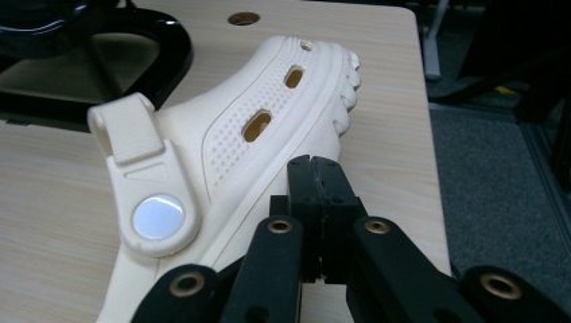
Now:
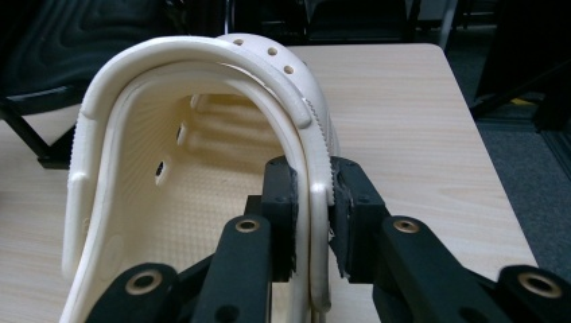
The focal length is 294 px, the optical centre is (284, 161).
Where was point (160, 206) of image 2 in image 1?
out of view
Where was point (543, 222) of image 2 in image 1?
[505, 214]
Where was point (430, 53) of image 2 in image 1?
[399, 17]
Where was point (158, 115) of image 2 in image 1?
out of view
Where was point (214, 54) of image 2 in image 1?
out of view
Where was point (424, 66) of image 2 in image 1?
[389, 31]
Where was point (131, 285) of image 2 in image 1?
on the gripper
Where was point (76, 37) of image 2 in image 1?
out of view
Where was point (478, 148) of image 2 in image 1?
[422, 126]
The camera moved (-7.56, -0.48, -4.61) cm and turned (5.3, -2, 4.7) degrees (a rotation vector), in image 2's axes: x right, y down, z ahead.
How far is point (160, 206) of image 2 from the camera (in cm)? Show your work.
Same point in image 1: out of view, so can't triangulate
Depth ≈ 16.3 cm
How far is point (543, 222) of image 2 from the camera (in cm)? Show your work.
Same point in image 1: (505, 214)
Lens distortion: small
Without the rotation = (505, 214) rotated by (-5.3, 2, -4.7) degrees = (531, 225)
Disparity in x = 531 - 543 = -12 px
Pixels from centre = 531 - 284 = 247 px
Depth = (focal length × move right - pixels from centre × move ahead) / disparity = (294 × (-7.56) - 247 × (-4.61)) / (-12) = (-2222.64 - (-1138.67)) / (-12) = -1083.97 / (-12) = 90.3 cm
